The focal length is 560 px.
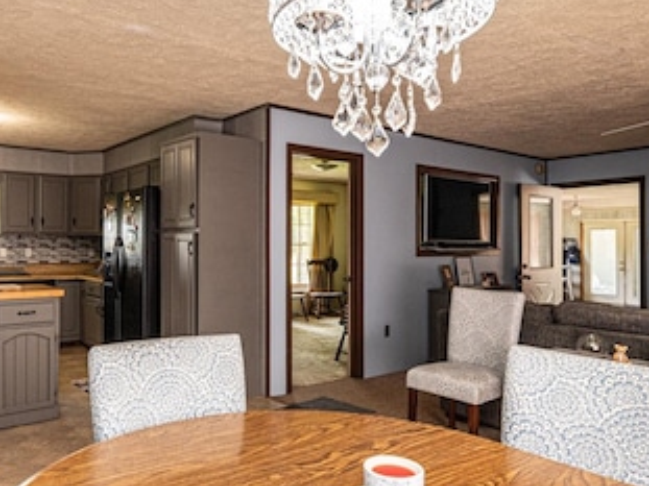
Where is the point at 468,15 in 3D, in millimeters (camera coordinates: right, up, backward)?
(338, 557, -1439)

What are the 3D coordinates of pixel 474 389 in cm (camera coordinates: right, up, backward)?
(78, -79, -323)

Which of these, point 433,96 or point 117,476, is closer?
point 117,476

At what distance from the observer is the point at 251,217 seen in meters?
4.43

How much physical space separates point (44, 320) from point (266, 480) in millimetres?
2894

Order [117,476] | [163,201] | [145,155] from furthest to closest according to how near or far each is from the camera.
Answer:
[145,155], [163,201], [117,476]

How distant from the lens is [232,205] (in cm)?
430

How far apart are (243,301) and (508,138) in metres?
3.30

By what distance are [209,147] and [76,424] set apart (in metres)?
2.16

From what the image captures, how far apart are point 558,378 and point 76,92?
3539 millimetres

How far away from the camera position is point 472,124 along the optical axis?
524 centimetres

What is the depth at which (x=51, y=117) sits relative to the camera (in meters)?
4.52

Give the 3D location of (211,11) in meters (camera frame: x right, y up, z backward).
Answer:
(-0.53, 1.07, -2.52)

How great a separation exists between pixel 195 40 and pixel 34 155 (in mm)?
4141

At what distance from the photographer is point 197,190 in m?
4.10

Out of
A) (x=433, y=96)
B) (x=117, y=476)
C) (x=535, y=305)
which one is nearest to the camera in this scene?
(x=117, y=476)

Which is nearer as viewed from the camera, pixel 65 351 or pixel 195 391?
pixel 195 391

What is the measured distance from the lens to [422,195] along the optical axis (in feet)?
18.7

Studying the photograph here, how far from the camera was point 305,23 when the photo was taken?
4.98 ft

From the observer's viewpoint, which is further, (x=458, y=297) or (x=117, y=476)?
(x=458, y=297)

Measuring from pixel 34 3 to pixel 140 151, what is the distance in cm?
318

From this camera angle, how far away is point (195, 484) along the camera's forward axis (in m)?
1.09

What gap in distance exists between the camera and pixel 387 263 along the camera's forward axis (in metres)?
5.39
